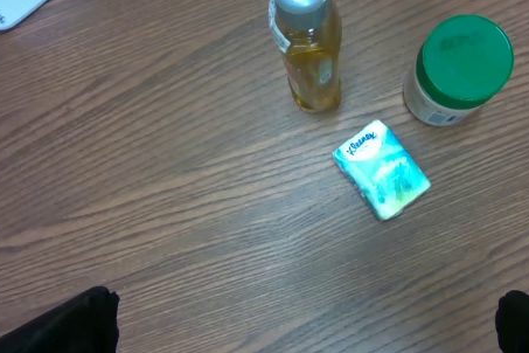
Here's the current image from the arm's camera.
Query: If the picture were mirrored top-to-bottom, would the yellow bottle at pixel <303, 12> then sit nearer the top edge than the teal tissue pack?
Result: no
Query: Is the teal tissue pack inside a full-height crop that spans from the image's right edge to the gripper?
Result: yes
Query: With depth measured from the camera, does `depth(the teal tissue pack) < depth(the yellow bottle at pixel <303, 12>)` hold?
Result: no
Query: If the teal tissue pack were slid straight up to the top edge of the photo, would it still be in the left half?
Result: no
Query: To tow the green-lidded jar further from the centre of the photo, which side of it should the rope be tied to, left or right?
Result: right
Query: Trimming a strip off just one side edge, which side, right or left, would you crop to cut out the yellow bottle at pixel <303, 12> but keep the green-lidded jar?
Result: left
